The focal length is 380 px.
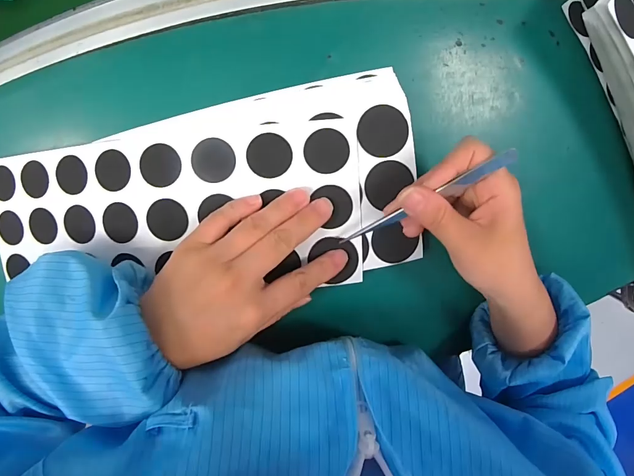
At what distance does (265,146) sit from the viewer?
0.238 meters

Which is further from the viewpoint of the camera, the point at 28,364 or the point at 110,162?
the point at 110,162

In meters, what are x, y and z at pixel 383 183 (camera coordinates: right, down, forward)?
(0.045, -0.036, 0.251)

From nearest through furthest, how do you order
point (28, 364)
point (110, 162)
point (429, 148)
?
point (28, 364) → point (110, 162) → point (429, 148)

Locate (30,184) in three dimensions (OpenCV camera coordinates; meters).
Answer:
(-0.222, -0.034, 0.232)

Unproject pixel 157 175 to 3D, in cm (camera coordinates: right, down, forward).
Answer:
(-10.8, -4.0, 23.8)

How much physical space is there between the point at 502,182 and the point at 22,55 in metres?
0.374

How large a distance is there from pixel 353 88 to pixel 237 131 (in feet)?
0.273

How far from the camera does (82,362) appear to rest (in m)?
0.185

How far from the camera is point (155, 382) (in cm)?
19.2

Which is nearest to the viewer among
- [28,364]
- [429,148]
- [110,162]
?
[28,364]

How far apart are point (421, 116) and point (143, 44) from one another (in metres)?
0.209

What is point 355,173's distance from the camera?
0.251m

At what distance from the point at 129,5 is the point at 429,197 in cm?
25.1

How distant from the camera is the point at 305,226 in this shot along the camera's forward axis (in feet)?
0.786

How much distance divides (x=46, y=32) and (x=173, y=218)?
195 millimetres

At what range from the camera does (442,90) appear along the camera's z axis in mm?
250

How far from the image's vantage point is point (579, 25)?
0.237 meters

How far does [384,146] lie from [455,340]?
19.4cm

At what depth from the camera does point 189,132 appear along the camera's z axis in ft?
0.768

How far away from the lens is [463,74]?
24.8 cm

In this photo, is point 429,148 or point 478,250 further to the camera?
point 429,148
